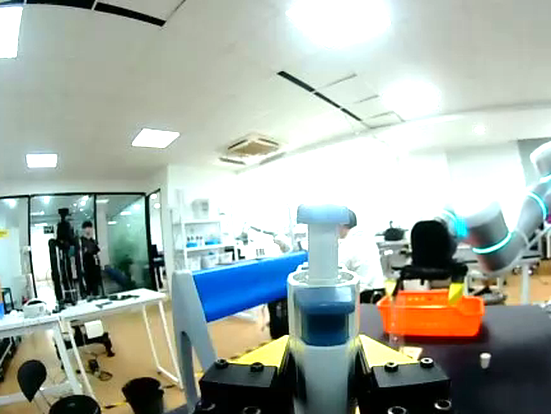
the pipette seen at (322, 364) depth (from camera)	8 cm.
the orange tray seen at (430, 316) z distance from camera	56 cm.
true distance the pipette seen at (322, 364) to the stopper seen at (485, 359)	52 cm.
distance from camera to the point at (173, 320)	33 cm.
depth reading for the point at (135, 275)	529 cm.
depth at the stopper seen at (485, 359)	34 cm.
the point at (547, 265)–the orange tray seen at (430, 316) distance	460 cm.
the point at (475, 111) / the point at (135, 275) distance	699 cm.
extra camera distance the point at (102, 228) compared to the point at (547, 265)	223 cm.
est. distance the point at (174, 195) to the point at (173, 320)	494 cm.
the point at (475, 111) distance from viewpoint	293 cm.
